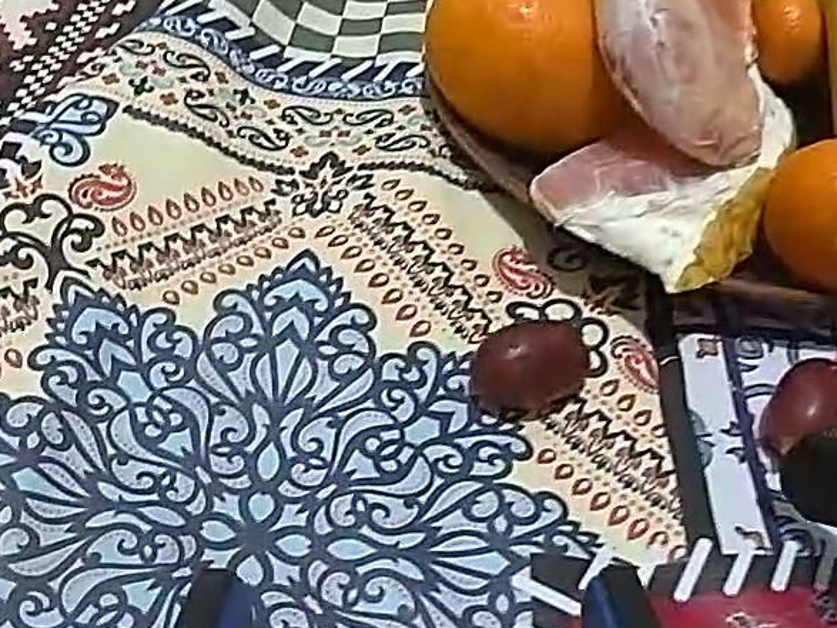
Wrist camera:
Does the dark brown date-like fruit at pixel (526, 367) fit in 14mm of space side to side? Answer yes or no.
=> no
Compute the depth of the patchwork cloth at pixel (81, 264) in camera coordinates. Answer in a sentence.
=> The patchwork cloth at pixel (81, 264) has a depth from the camera of 192mm.
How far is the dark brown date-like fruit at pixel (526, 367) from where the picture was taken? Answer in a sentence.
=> The camera sees the dark brown date-like fruit at pixel (526, 367) at a depth of 187mm.
